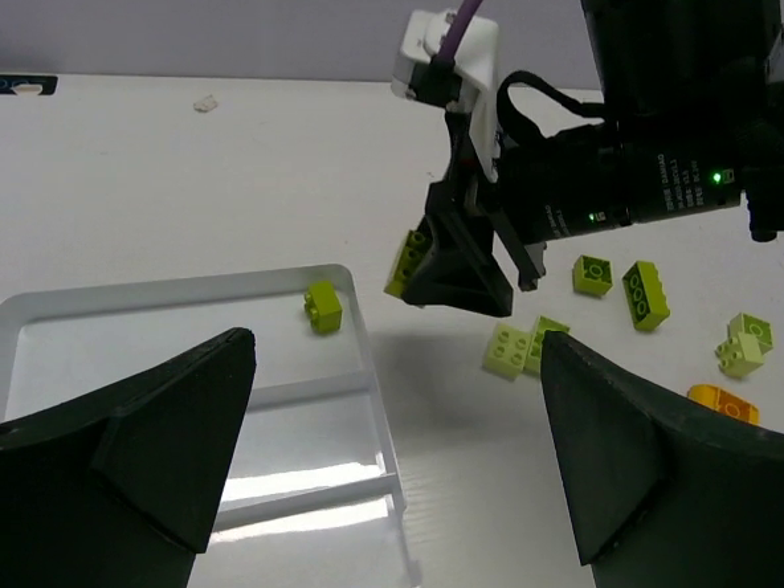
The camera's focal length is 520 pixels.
**Question:** To shift the view from the green brick located at column 642, row 288 toward the green cube located at column 507, row 347, should the camera pan left or right?
**Answer:** left

**Question:** Which is horizontally closer to the left edge of the image, the green brick located at column 642, row 288 or the green cube located at column 507, row 347?
**Answer:** the green cube

